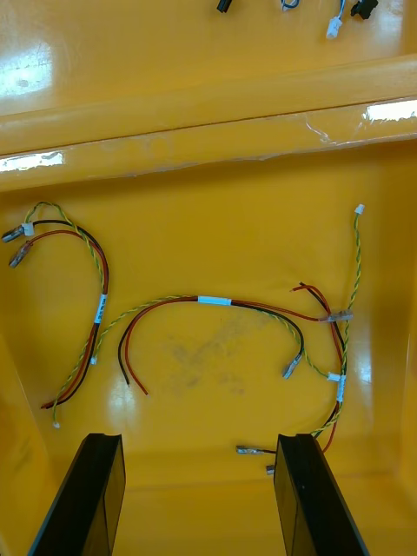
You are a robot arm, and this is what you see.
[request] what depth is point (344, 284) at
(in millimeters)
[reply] 234 millimeters or so.
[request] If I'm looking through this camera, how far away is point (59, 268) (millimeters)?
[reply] 236 millimeters from the camera.
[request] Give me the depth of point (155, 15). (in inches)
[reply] Estimated at 7.2 inches.
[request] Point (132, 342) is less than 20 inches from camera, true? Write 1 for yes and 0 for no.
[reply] 1
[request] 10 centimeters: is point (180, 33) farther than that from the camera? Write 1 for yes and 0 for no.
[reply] 1
